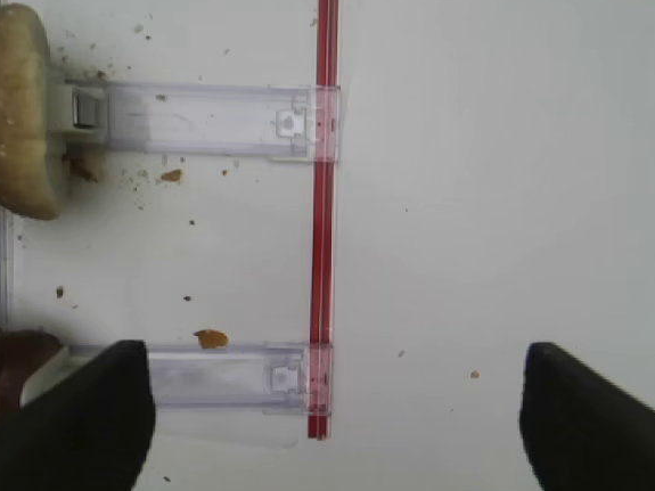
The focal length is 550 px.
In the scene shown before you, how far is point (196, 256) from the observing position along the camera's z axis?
290 mm

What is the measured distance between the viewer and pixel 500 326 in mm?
303

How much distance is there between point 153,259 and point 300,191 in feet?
0.273

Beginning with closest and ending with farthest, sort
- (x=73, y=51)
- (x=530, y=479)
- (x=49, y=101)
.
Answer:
(x=49, y=101), (x=73, y=51), (x=530, y=479)

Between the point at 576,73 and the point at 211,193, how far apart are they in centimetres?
20.0

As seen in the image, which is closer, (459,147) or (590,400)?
(590,400)

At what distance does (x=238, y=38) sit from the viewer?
278 mm

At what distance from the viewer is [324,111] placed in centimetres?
28.4

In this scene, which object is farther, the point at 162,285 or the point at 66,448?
the point at 162,285

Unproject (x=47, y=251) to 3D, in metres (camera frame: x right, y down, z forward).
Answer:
(-0.141, 0.003, 0.286)

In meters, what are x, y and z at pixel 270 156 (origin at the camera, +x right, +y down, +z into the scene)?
(-0.029, -0.046, 0.286)

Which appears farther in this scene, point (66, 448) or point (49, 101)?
point (49, 101)

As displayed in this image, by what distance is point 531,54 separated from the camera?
28.6 cm

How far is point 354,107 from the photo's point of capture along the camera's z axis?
0.285 metres

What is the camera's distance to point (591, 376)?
10.0 cm

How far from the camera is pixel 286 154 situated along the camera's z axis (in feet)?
0.937

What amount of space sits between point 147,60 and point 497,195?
0.192 metres

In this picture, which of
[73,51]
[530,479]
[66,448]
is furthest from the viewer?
[530,479]

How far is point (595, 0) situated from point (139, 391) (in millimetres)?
290

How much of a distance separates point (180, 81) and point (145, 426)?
0.671 feet

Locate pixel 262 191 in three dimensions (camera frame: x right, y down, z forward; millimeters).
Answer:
(-34, -28, 288)

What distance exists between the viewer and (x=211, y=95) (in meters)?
0.281

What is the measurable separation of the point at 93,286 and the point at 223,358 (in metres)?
0.076
